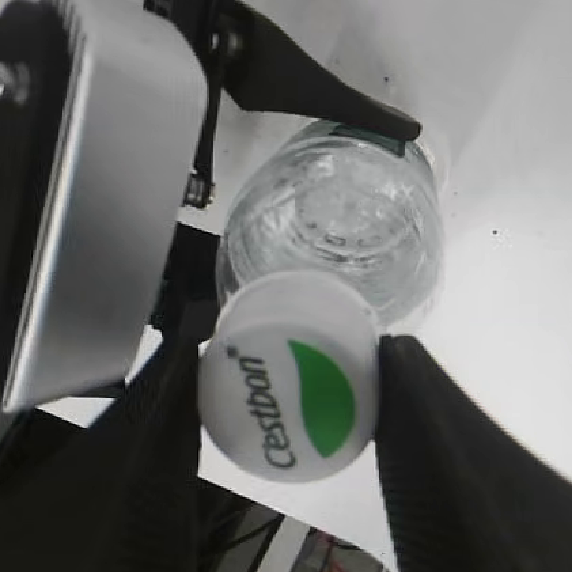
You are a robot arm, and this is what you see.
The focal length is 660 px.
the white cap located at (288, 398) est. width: 2.9 centimetres
